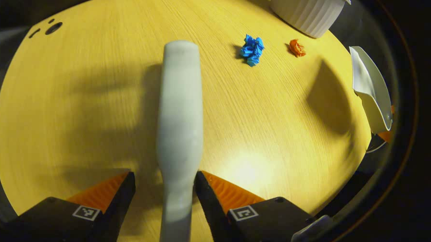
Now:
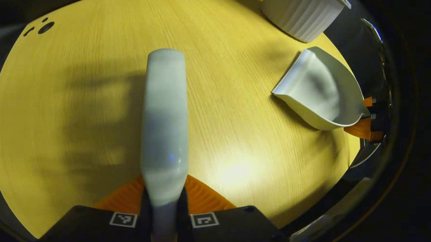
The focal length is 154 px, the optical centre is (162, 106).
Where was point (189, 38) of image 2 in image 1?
[215, 36]
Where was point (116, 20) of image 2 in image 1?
[128, 17]
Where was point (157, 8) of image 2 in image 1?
[171, 5]
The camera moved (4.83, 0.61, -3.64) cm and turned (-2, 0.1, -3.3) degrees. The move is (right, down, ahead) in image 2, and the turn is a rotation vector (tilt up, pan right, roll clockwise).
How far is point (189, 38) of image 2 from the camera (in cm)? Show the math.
Match in image 1: (215, 36)
Lens distortion: too large to triangulate
Estimated depth ≈ 26.3 cm
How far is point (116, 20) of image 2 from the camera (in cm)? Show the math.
Match in image 1: (128, 17)
Lens distortion: too large to triangulate
Estimated depth ≈ 28.4 cm
